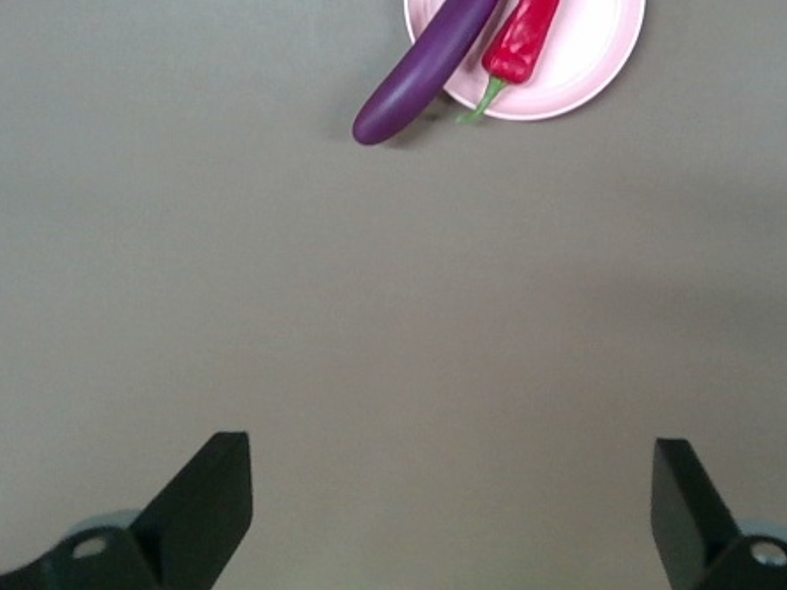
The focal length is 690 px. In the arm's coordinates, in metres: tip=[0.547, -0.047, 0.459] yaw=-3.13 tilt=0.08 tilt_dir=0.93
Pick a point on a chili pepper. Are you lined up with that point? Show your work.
Chili pepper: at (512, 53)
Going straight down, the gripper lands at: (510, 209)
Error right in the picture: about 0.005 m
Error up in the picture: about 0.135 m
Picture right, in the arm's axes = (cos(yaw), sin(yaw)) = (cos(-3.13), sin(-3.13)) = (-1.000, -0.012)
Picture up, in the arm's axes = (-sin(yaw), cos(yaw)) = (0.012, -1.000)
Move = error right * picture right + error up * picture up = 0.005 * (-1.000, -0.012) + 0.135 * (0.012, -1.000) = (-0.003, -0.135) m
Goal = tip + move = (0.547, -0.047) + (-0.003, -0.135) = (0.544, -0.182) m
Distance to move = sqrt((-0.003)^2 + (-0.135)^2) = 0.135 m
Lined up (within 0.02 m)? 0.135 >= 0.02, so no
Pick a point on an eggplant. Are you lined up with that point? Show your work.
Eggplant: at (429, 62)
Going straight down, the gripper lands at: (510, 209)
Error right in the picture: about -0.060 m
Error up in the picture: about 0.128 m
Picture right, in the arm's axes = (cos(yaw), sin(yaw)) = (cos(-3.13), sin(-3.13)) = (-1.000, -0.012)
Picture up, in the arm's axes = (-sin(yaw), cos(yaw)) = (0.012, -1.000)
Move = error right * picture right + error up * picture up = -0.060 * (-1.000, -0.012) + 0.128 * (0.012, -1.000) = (0.062, -0.127) m
Goal = tip + move = (0.547, -0.047) + (0.062, -0.127) = (0.609, -0.174) m
Distance to move = sqrt(0.062^2 + (-0.127)^2) = 0.141 m
Lined up (within 0.02 m)? 0.141 >= 0.02, so no
